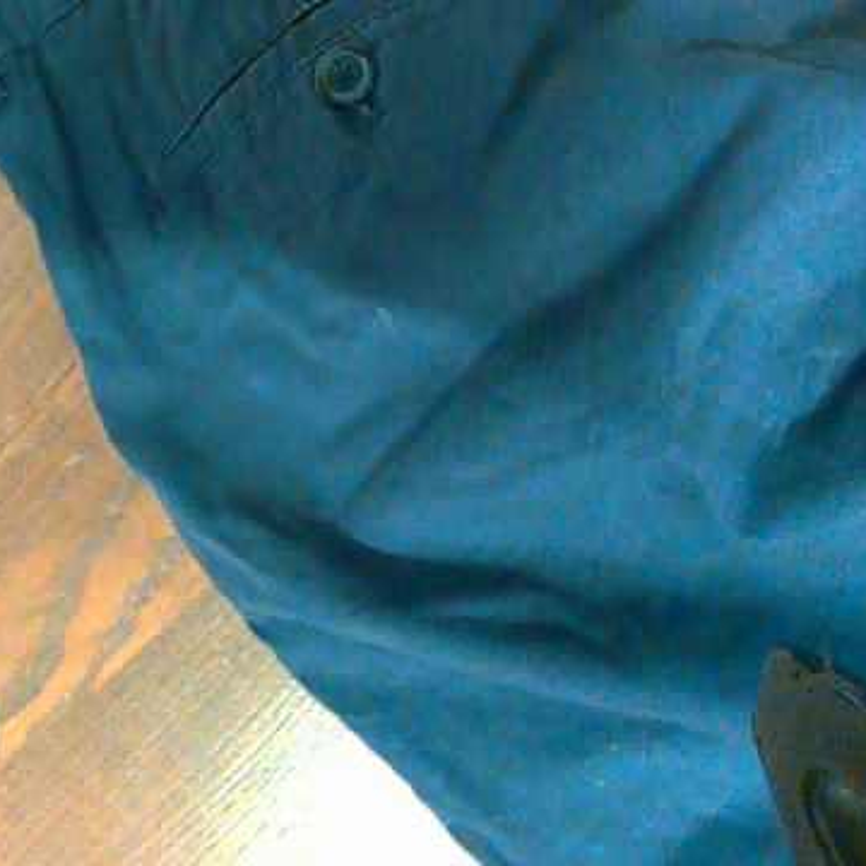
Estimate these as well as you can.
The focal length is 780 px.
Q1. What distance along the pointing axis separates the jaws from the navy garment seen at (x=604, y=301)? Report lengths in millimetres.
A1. 106 mm.

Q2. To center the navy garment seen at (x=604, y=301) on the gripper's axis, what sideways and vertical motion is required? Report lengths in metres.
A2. 0.055 m right; 0.023 m up.

